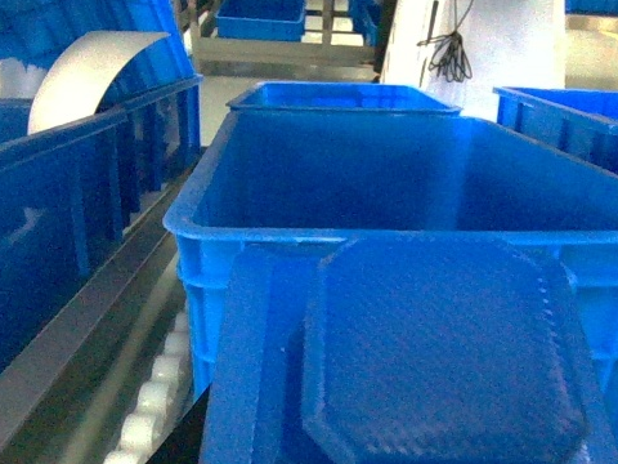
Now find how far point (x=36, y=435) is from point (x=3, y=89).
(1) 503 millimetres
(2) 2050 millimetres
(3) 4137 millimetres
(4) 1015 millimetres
(1)
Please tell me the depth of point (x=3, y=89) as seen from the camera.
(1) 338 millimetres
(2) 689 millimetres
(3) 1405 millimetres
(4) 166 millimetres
(2)
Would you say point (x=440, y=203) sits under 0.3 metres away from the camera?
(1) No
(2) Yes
(1)
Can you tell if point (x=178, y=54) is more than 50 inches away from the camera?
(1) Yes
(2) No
(2)
